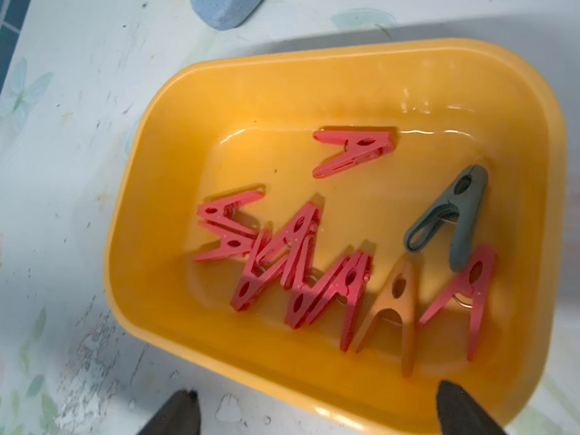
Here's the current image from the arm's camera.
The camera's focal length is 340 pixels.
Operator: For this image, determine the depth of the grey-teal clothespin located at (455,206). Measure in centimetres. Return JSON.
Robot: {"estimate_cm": 19.1}
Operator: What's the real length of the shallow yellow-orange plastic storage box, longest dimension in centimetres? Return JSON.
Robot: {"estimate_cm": 24.4}
